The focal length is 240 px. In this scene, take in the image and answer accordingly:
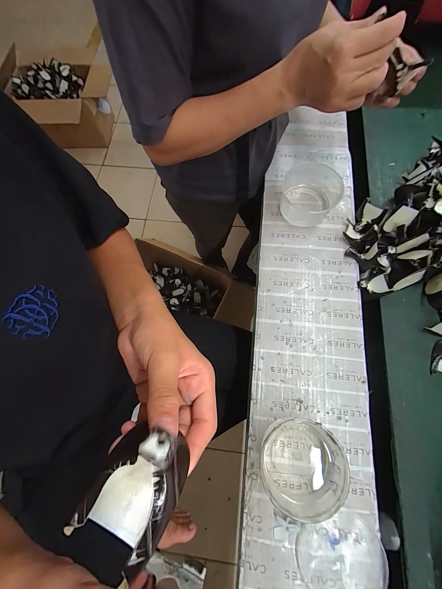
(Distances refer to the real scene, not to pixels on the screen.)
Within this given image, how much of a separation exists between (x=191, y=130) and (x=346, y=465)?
0.538m

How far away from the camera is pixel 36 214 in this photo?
19.0 cm

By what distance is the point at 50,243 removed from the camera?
0.205m

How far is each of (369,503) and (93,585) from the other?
375 millimetres

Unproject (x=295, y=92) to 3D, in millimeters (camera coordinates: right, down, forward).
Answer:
(98, -266, 315)

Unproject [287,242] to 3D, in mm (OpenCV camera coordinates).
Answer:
(140, -110, 504)

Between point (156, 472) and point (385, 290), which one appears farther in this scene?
point (385, 290)

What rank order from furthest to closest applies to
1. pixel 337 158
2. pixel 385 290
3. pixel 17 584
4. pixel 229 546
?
pixel 229 546, pixel 337 158, pixel 385 290, pixel 17 584

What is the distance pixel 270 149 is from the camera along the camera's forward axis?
0.517m

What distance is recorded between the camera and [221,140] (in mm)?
387

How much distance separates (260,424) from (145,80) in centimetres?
54.6

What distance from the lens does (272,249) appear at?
1.639 feet

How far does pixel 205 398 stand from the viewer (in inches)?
7.80

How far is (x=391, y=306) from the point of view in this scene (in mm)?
465

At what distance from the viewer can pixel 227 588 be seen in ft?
3.273

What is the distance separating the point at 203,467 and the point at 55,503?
87.8 centimetres

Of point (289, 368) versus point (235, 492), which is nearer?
point (289, 368)

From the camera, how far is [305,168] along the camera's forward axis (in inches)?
19.22

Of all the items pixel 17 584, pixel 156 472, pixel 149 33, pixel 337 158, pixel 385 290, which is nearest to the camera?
pixel 156 472

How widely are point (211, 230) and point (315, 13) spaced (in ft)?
1.719

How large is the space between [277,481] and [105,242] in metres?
0.430

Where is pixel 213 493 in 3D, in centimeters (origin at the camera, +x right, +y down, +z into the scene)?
(-3.3, 90.6, 108.8)

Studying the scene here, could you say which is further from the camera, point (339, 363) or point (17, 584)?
point (339, 363)
